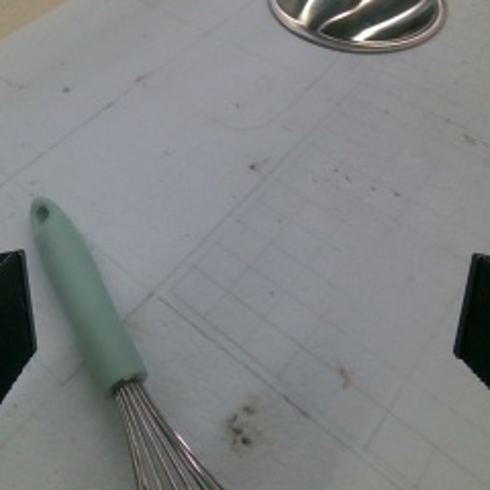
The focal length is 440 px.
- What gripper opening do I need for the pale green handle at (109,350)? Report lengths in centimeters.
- About 2.2 cm across.
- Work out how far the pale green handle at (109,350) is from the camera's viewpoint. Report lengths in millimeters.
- Around 198 mm.
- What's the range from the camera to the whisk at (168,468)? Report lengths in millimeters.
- 194 mm, roughly.
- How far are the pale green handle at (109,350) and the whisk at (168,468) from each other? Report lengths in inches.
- About 2.3 in apart.
